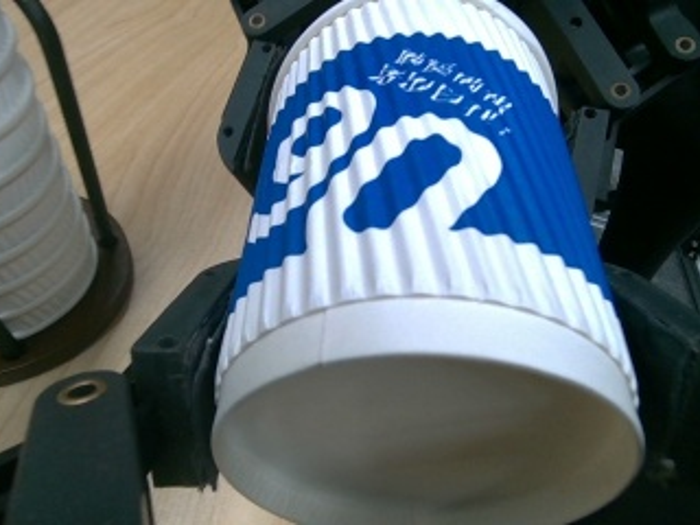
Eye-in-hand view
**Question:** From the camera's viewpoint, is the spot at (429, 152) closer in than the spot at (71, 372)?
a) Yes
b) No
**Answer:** a)

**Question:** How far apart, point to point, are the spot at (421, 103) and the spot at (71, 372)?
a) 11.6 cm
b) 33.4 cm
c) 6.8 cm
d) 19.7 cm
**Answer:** d)

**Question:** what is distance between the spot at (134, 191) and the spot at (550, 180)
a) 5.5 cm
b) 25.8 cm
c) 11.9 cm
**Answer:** b)

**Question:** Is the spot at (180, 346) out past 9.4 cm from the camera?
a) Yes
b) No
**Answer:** b)

